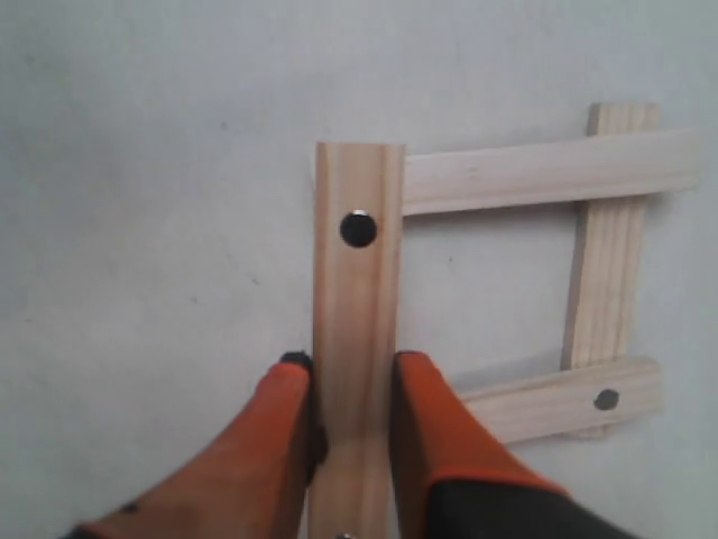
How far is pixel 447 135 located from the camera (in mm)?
163

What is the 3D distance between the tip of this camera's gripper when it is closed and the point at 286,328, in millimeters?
55

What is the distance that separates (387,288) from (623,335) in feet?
0.36

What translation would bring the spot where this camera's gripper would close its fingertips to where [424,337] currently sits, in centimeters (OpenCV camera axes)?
(2.2, -0.3, 5.5)

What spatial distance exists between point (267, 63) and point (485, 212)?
0.08m

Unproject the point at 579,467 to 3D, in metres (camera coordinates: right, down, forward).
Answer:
(0.079, 0.079, 0.198)

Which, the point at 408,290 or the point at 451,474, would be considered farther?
the point at 408,290

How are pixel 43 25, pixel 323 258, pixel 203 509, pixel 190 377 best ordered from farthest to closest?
pixel 190 377 → pixel 43 25 → pixel 323 258 → pixel 203 509

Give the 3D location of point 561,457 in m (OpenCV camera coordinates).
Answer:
(0.072, 0.075, 0.196)

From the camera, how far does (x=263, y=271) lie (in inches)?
6.51

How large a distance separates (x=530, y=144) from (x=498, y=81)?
0.02 m

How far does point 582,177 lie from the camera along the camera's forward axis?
0.514 ft

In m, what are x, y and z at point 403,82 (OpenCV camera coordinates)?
(0.013, -0.047, 0.159)

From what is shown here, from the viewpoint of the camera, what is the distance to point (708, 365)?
0.640ft

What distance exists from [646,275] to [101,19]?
0.590ft

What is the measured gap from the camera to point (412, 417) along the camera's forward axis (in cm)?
8.8

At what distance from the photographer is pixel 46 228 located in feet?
0.51

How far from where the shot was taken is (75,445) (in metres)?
0.17

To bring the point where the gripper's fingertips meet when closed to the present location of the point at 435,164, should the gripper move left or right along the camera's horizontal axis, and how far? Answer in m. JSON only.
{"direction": "right", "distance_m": 0.022}

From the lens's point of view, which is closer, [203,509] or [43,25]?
[203,509]

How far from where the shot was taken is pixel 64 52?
0.14 metres

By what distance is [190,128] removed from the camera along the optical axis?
154 millimetres

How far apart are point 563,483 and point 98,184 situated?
18.3 cm

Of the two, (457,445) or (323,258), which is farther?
(323,258)

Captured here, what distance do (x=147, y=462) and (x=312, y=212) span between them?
0.09m

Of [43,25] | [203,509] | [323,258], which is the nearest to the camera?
[203,509]

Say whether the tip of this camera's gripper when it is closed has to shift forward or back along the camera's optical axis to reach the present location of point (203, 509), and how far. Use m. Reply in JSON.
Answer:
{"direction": "back", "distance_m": 0.057}
